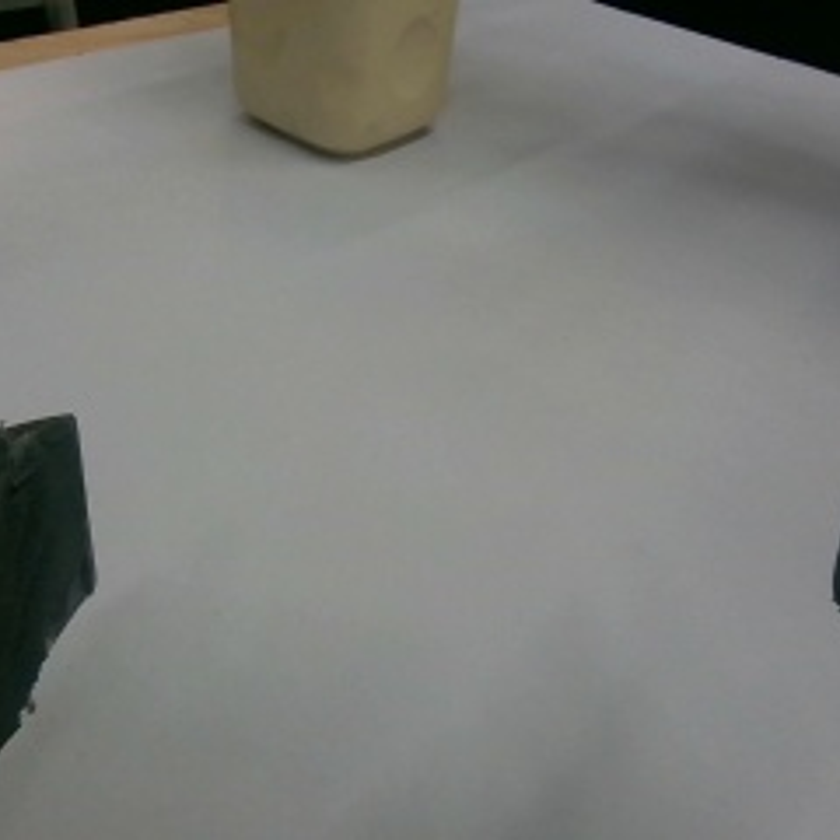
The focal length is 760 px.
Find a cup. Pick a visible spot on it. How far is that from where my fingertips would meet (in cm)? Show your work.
Where the fingertips would meet: pixel (461, 464), depth ≈ 11.2 cm
Cup: pixel (344, 68), depth ≈ 31.0 cm
Ahead = object depth - fingertip depth = 31.0 - 11.2 = 19.8 cm
Right of the fingertips ≈ -2.9 cm
Down from the fingertips ≈ -15.0 cm
Straight-line distance = √(ahead² + right² + down²) = √(19.8² + (-2.9)² + (-15.0)²) = 25.0 cm
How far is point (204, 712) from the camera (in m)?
0.15
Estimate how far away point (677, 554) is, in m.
0.19
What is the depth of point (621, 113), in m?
0.42
